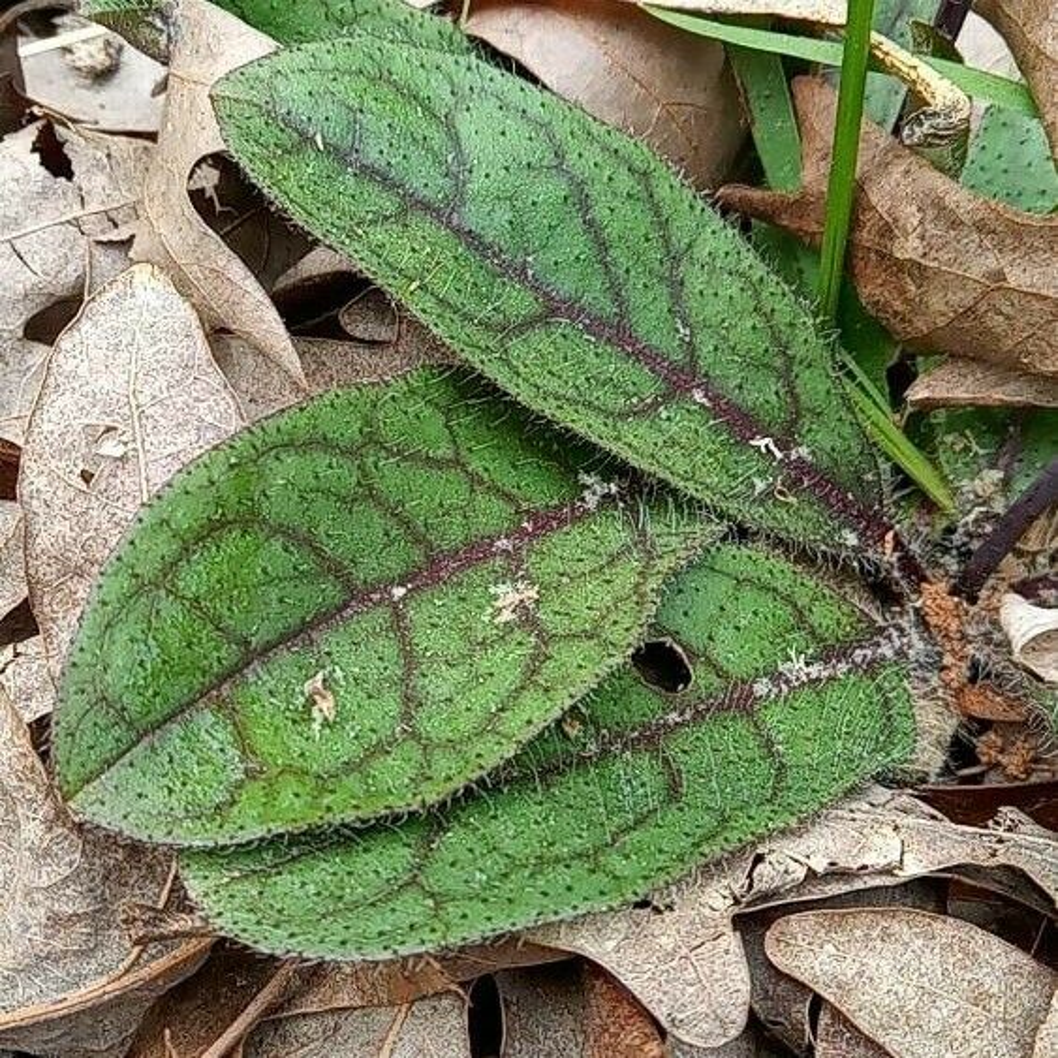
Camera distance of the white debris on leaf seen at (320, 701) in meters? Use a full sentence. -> The depth of the white debris on leaf seen at (320, 701) is 0.225 m.
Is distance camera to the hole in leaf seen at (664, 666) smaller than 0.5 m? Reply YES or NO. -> YES
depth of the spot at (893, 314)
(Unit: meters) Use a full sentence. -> The distance from the camera to the spot at (893, 314) comes out to 0.259 m.
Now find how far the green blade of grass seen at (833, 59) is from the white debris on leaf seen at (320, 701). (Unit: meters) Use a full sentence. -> Measured point to point, the white debris on leaf seen at (320, 701) and the green blade of grass seen at (833, 59) are 0.093 m apart.
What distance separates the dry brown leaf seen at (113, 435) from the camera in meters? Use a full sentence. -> The range from the camera to the dry brown leaf seen at (113, 435) is 0.244 m.
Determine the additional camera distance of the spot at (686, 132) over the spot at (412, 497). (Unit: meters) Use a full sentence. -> The camera's distance to the spot at (686, 132) is greater than its distance to the spot at (412, 497) by 0.038 m.
